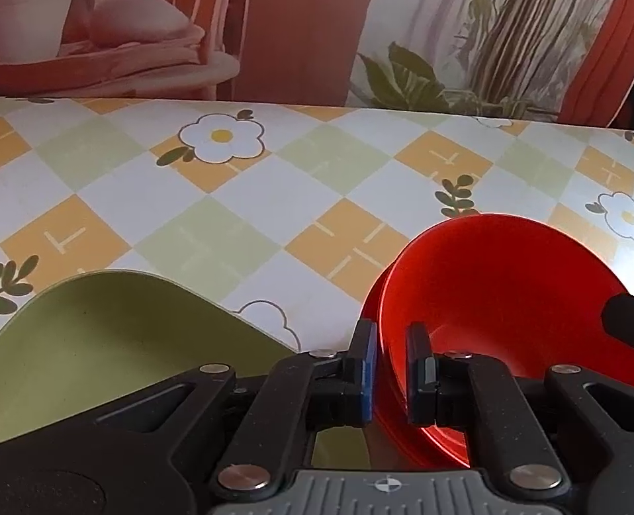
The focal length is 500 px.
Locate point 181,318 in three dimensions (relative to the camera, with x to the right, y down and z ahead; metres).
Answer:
(-0.059, 0.026, 0.205)

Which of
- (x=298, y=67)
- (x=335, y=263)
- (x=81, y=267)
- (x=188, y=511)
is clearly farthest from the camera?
(x=298, y=67)

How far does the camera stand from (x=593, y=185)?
383 millimetres

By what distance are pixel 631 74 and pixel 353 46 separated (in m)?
0.415

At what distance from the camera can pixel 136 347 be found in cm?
21.6

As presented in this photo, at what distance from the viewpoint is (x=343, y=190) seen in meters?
0.323

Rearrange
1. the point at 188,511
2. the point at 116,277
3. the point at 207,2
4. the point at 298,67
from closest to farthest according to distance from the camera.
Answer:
the point at 188,511 → the point at 116,277 → the point at 207,2 → the point at 298,67

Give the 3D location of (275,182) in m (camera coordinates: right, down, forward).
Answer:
(-0.027, -0.048, 0.315)

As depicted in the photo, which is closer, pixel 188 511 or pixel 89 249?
pixel 188 511

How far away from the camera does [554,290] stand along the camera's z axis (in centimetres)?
20.9

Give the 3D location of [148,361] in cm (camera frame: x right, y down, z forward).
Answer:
(-7.9, 4.9, 21.7)

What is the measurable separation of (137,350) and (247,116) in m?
0.203

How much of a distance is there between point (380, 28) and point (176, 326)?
0.389 meters

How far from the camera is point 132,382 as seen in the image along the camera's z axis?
0.212m

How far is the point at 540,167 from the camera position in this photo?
38.5cm

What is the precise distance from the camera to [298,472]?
64 mm

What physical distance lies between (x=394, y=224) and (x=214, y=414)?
24.2 centimetres

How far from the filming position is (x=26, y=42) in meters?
0.354

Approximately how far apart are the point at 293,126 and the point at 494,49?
309 mm

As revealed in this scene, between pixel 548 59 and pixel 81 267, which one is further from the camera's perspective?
pixel 548 59

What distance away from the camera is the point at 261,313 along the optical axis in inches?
9.94

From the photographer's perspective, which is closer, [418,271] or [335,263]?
[418,271]

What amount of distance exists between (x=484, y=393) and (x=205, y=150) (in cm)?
27.4
